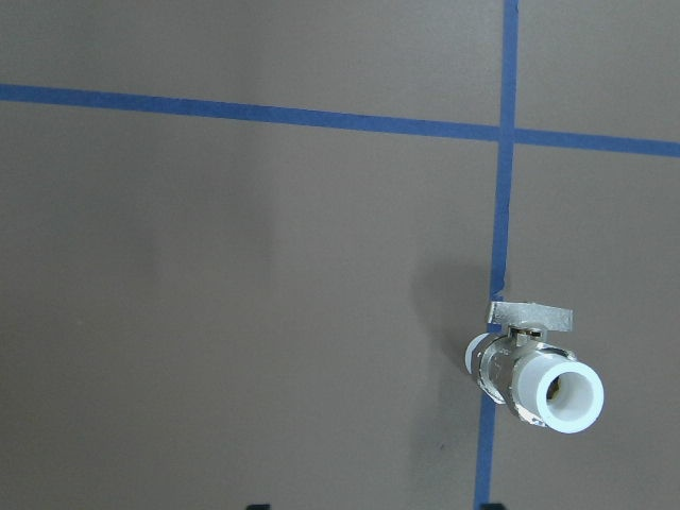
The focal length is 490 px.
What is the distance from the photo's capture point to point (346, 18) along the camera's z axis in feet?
1.048

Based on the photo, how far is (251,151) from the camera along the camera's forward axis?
1.033ft

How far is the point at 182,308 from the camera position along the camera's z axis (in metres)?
0.312

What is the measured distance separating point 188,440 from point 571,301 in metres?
0.267

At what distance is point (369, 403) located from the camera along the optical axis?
0.321 m

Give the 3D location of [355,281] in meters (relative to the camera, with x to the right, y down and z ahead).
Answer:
(0.010, 0.015, 0.320)

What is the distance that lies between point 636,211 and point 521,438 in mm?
172

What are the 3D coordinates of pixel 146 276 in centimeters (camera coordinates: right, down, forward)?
(-12.2, 1.2, 31.0)

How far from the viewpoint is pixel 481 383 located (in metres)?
0.303

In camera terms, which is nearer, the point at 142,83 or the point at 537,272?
the point at 142,83

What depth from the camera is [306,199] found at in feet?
1.042

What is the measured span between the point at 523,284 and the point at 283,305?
0.160 meters

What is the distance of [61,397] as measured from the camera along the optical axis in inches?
12.06

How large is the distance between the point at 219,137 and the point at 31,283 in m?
0.147

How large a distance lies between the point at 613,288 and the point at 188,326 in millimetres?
283

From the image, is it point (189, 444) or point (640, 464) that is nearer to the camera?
point (189, 444)

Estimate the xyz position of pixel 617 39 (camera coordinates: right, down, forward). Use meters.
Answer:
(0.189, -0.148, 0.333)

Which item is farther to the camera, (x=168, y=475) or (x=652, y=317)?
(x=652, y=317)

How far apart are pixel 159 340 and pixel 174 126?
135mm

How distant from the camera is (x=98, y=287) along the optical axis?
0.308 m

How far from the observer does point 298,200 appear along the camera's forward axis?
1.041ft
